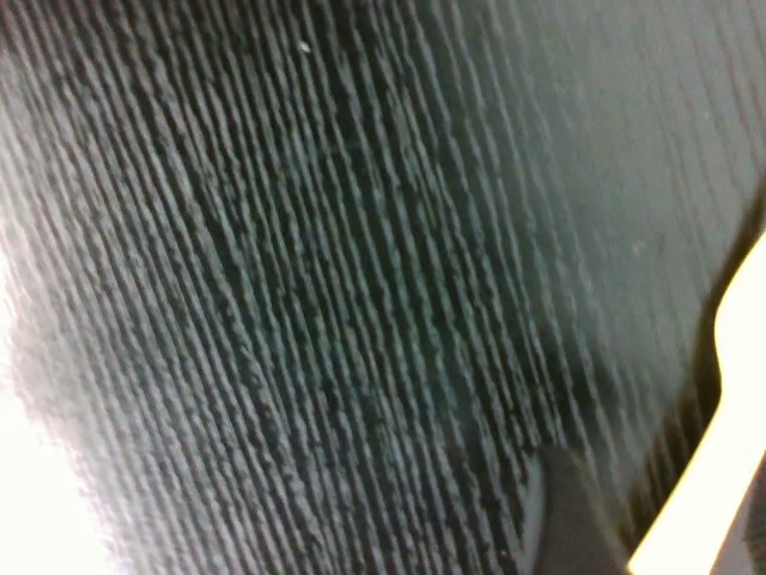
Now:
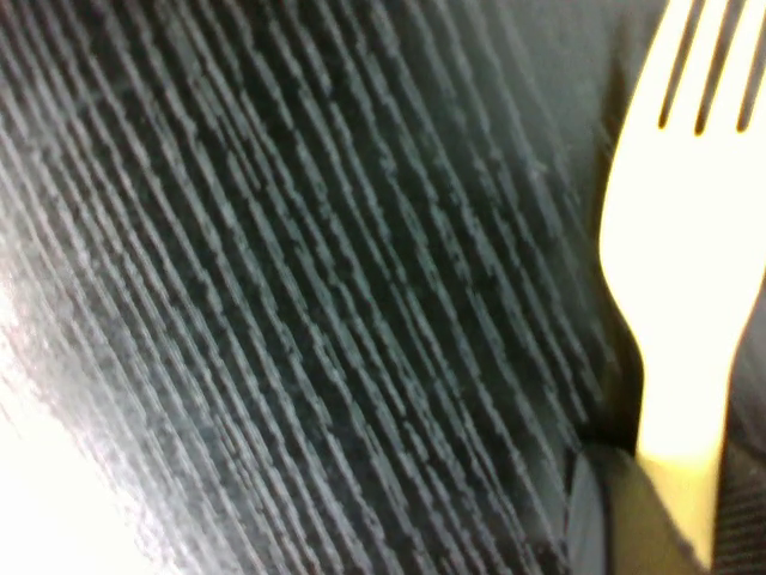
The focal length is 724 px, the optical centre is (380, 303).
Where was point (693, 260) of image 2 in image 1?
[732, 327]
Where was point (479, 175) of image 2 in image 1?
[589, 243]
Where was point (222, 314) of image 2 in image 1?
[387, 314]
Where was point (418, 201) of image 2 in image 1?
[542, 255]
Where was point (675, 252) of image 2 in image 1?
[720, 319]
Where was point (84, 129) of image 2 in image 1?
[316, 168]
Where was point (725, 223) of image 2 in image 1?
[758, 304]
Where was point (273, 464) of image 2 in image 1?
[404, 431]
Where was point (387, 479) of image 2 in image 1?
[485, 456]
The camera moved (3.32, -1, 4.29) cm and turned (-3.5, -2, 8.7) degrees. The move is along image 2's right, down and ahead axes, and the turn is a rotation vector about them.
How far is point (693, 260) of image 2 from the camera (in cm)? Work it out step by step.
Match in image 1: (732, 327)
Lens distortion: small
Corrected for the turn = (732, 327) rotated by (3.5, 2, -8.7) degrees = (761, 226)
Parallax in x = 761 - 693 = 68 px
Pixels from centre = 761 - 380 = 381 px
Depth = (focal length * move right - pixels from centre * move ahead) / parallax = (724 * 3.32 - 381 * 4.29) / 68 = (2403.68 - 1634.49) / 68 = 769.19 / 68 = 11.3 cm
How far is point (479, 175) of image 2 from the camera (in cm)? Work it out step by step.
Match in image 1: (589, 243)
Lens distortion: small
Corrected for the turn = (589, 243) rotated by (3.5, 2, -8.7) degrees = (603, 164)
Parallax in x = 603 - 479 = 124 px
Pixels from centre = 603 - 380 = 223 px
Depth = (focal length * move right - pixels from centre * move ahead) / parallax = (724 * 3.32 - 223 * 4.29) / 124 = (2403.68 - 956.67) / 124 = 1447.01 / 124 = 11.7 cm
